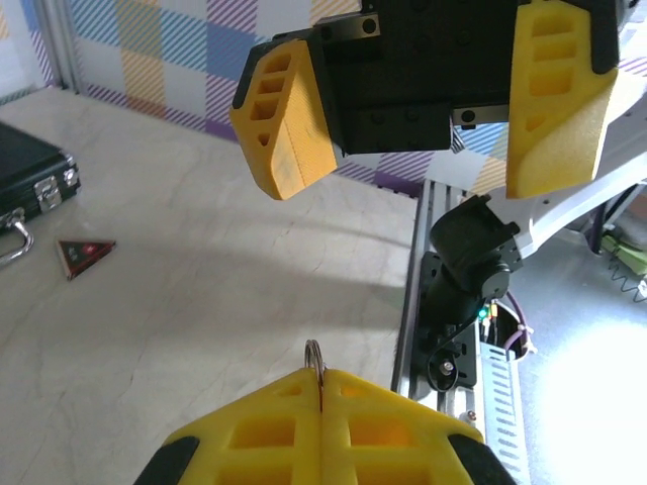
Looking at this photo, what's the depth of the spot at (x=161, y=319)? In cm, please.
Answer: 41.3 cm
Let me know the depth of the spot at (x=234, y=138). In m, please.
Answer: 0.798 m
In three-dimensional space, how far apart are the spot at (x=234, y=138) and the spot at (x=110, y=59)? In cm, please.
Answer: 27.7 cm
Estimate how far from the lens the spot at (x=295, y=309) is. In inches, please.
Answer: 18.0 in
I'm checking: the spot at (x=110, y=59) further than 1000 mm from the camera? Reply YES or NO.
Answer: NO
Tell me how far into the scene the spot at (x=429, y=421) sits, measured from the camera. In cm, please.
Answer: 6.8 cm
